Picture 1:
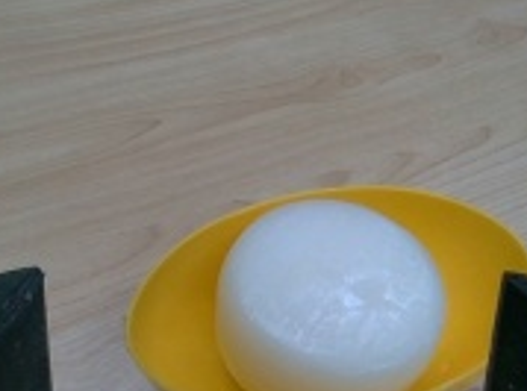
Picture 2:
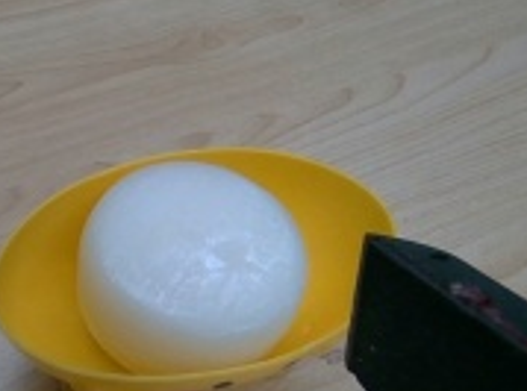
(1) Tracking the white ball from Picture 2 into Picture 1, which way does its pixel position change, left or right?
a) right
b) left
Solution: a
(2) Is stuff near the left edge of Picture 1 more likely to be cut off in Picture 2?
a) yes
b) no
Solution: a
